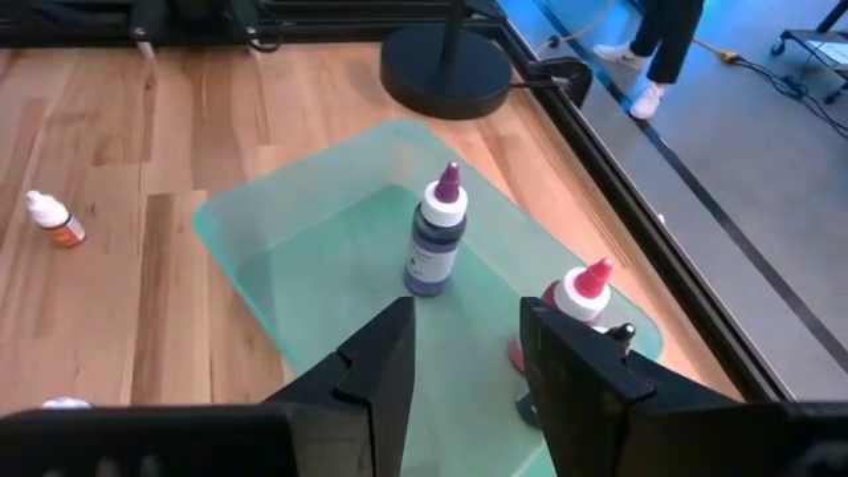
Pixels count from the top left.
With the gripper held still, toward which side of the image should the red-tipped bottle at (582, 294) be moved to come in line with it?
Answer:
Left.
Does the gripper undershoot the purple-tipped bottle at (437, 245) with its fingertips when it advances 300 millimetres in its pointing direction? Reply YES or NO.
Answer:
NO.
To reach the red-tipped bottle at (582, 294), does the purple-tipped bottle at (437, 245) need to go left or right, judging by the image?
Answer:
Right.
